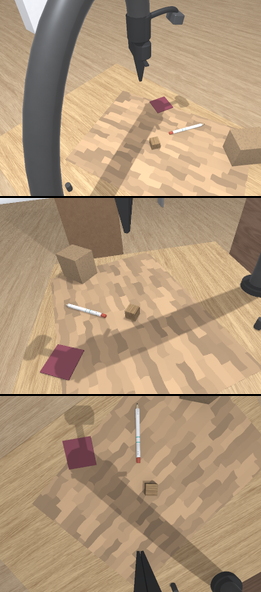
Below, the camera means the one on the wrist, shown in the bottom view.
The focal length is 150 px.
| line length the cap near <174, 587> to the pen near <138, 434> | 45.4 cm |
| line length the tile near <79, 453> to the cube near <151, 489> | 21.0 cm |
| line length point <125, 460> to point <143, 543> | 24.6 cm |
| line length point <212, 570> to point <47, 475> | 56.3 cm |
| line length point <236, 462> to point <104, 484> | 36.9 cm |
| the pen near <138, 434> z distance from camera | 39.5 cm |
